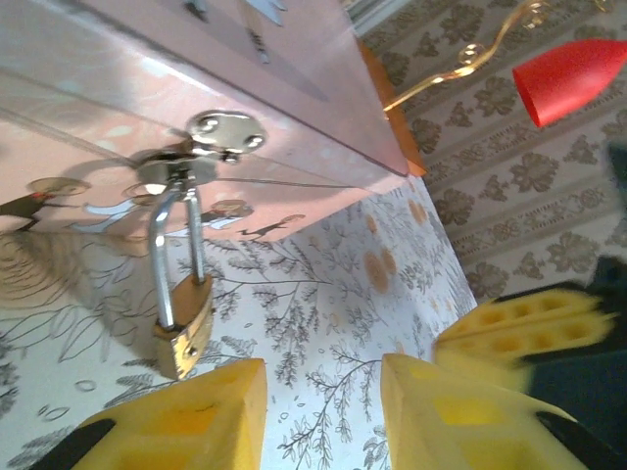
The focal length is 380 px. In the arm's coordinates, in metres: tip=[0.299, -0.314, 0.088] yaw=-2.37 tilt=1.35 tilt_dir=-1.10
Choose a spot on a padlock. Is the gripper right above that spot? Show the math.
Padlock: at (183, 325)
Spot straight below the gripper: (152, 429)
Offset right in the image ≈ -0.014 m (measured parallel to the ground, though from here the point appears right of the landing spot)
Offset up in the image ≈ 0.022 m
Image right, in the arm's axes = (cos(yaw), sin(yaw)) = (cos(-2.37), sin(-2.37)) = (-0.717, -0.697)
Image up, in the arm's axes = (-sin(yaw), cos(yaw)) = (0.697, -0.717)
Move = offset right × image right + offset up × image up = -0.014 × (-0.717, -0.697) + 0.022 × (0.697, -0.717) = (0.025, -0.006) m
New position = tip + move = (0.299, -0.314) + (0.025, -0.006) = (0.324, -0.320) m
Length of the move = √(0.025² + (-0.006)²) = 0.026 m
Lined up (within 0.02 m)? 0.026 ≥ 0.02, so no
